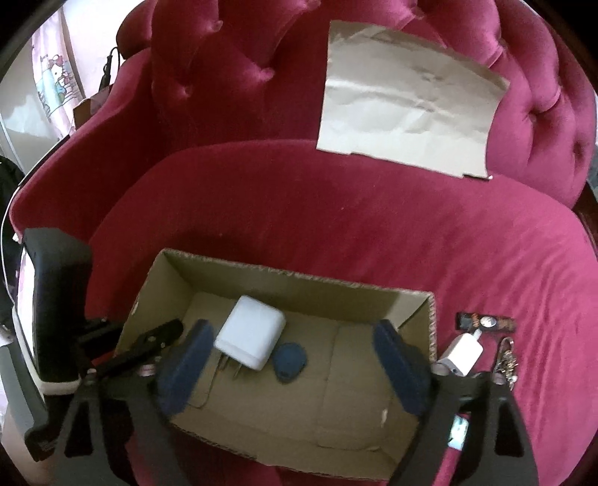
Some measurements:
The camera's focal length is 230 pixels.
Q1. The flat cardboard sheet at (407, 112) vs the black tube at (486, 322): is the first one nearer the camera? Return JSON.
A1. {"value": false}

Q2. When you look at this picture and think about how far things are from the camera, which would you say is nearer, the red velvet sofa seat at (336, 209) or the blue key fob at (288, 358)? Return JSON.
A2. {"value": "blue key fob"}

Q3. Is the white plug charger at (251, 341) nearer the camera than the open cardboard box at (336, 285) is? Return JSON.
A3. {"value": false}

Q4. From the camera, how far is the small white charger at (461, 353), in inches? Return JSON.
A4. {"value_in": 5.4}

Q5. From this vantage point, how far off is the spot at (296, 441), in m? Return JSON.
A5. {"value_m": 0.137}

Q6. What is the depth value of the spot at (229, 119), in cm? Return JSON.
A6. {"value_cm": 38.6}

